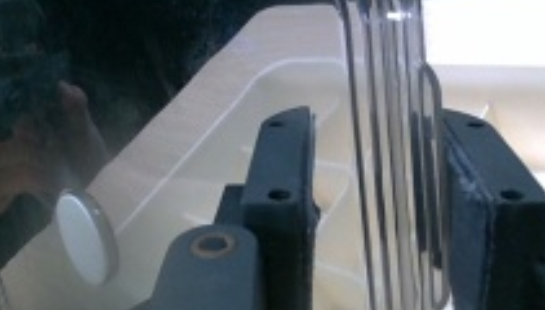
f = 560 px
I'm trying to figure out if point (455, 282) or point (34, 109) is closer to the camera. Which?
point (455, 282)
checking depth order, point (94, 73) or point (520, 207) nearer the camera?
point (520, 207)
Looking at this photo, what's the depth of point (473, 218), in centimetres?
7.8 cm
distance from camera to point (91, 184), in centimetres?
24.3 cm
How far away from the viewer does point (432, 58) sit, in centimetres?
45.4 cm
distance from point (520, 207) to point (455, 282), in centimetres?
2.1 cm
